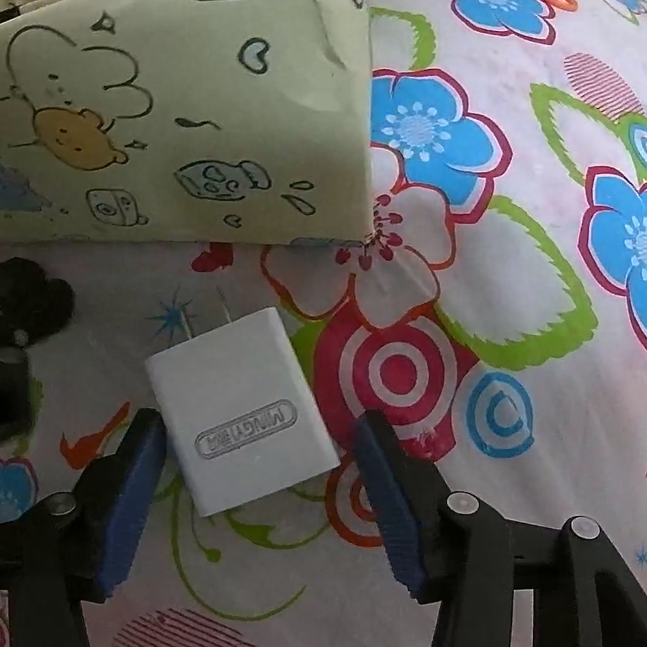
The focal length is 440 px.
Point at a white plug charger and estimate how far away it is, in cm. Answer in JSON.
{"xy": [241, 414], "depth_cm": 10.7}
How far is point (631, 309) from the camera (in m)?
0.12
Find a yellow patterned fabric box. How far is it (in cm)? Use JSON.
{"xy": [143, 54], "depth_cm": 6.5}
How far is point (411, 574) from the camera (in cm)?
6.6
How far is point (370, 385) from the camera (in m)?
0.13
